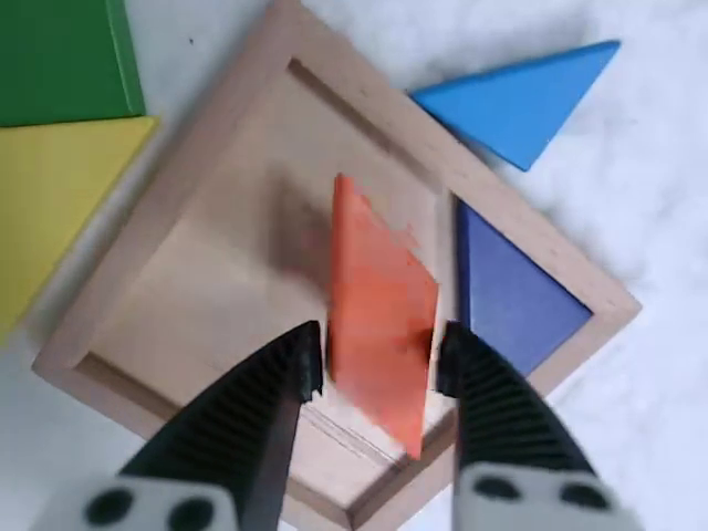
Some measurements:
depth from camera for the light blue triangle at pixel (521,101)
Report lengths in centimeters. Tell me briefly.

That's 11.4 centimetres.

Compare the depth of the point at (335,23) and the point at (152,324); which is closer to the camera? Tell me briefly.

I'd say the point at (335,23).

Tell me: the point at (64,453) or the point at (513,172), which is nearer the camera? Tell me briefly.

Closer: the point at (513,172)

Quick one: depth of the point at (68,274), in centimeters? Tell me briefly.

About 13.9 centimetres from the camera.

